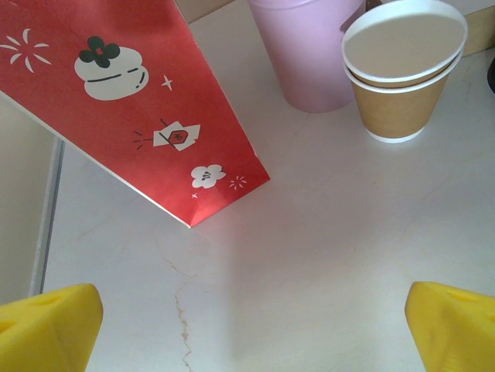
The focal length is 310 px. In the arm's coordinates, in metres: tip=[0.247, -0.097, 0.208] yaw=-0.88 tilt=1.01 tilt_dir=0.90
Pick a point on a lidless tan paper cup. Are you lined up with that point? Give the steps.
Lidless tan paper cup: pixel (396, 114)
Going straight down, the gripper lands at: (328, 338)
Offset right in the image ~ 0.089 m
Offset up in the image ~ 0.167 m
Image right, in the arm's axes = (cos(yaw), sin(yaw)) = (cos(-0.88), sin(-0.88)) = (0.637, -0.771)
Image up, in the arm's axes = (-sin(yaw), cos(yaw)) = (0.771, 0.637)
Move = offset right * image right + offset up * image up = 0.089 * (0.637, -0.771) + 0.167 * (0.771, 0.637) = (0.185, 0.038) m
Goal = tip + move = (0.247, -0.097) + (0.185, 0.038) = (0.432, -0.059) m
Length of the move = sqrt(0.185**2 + 0.038**2) = 0.189 m
Lined up (within 0.02 m)? 0.189 >= 0.02, so no
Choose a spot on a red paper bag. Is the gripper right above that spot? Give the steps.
Red paper bag: pixel (114, 74)
Going straight down, the gripper lands at: (328, 338)
Offset right in the image ~ -0.086 m
Offset up in the image ~ 0.135 m
Image right, in the arm's axes = (cos(yaw), sin(yaw)) = (cos(-0.88), sin(-0.88)) = (0.637, -0.771)
Image up, in the arm's axes = (-sin(yaw), cos(yaw)) = (0.771, 0.637)
Move = offset right * image right + offset up * image up = -0.086 * (0.637, -0.771) + 0.135 * (0.771, 0.637) = (0.049, 0.152) m
Goal = tip + move = (0.247, -0.097) + (0.049, 0.152) = (0.296, 0.055) m
Length of the move = sqrt(0.049**2 + 0.152**2) = 0.160 m
Lined up (within 0.02 m)? 0.160 >= 0.02, so no
